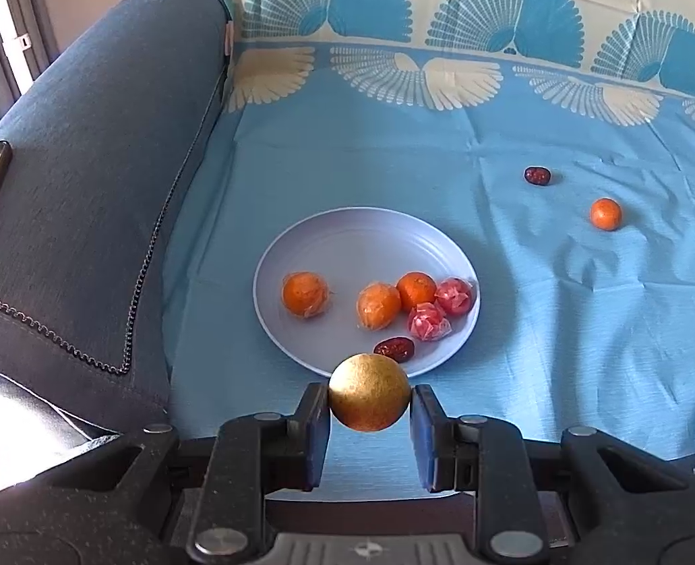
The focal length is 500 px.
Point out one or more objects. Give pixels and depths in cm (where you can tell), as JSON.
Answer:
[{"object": "pale plate", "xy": [319, 243], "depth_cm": 48.0}, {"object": "golden-brown round fruit", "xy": [370, 392], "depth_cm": 13.7}, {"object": "dark date", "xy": [394, 348]}]

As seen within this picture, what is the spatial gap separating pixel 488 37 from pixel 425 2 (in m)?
0.117

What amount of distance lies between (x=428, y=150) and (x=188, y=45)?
0.332 metres

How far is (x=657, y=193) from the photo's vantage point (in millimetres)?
561

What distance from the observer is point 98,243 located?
0.347m

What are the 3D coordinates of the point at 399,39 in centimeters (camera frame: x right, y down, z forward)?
(7.8, -38.0, 71.8)

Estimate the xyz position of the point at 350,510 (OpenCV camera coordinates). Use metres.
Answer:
(0.001, 0.165, 0.338)

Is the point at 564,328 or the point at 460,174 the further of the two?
the point at 460,174

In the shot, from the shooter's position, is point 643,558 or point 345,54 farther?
point 345,54

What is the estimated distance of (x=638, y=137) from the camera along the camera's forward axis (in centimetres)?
63.9

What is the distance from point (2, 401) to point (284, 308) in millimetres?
244

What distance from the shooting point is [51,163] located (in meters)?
0.341

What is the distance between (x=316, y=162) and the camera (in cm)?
57.8

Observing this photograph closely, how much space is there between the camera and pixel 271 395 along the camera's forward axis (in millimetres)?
384

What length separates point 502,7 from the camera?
0.679 meters

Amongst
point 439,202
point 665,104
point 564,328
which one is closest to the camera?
point 564,328

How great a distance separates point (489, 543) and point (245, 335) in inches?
14.50

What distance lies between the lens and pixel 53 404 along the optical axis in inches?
10.82
